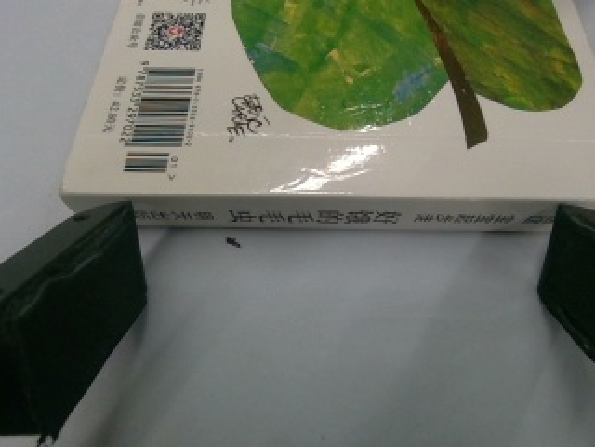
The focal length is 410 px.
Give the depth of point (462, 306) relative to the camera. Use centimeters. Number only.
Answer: 9.2
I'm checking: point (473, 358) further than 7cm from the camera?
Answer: yes
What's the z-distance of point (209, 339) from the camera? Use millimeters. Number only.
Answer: 91
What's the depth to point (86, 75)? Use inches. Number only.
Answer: 4.8
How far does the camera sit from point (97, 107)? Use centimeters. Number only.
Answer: 8.9
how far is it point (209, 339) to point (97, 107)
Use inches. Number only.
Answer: 2.2
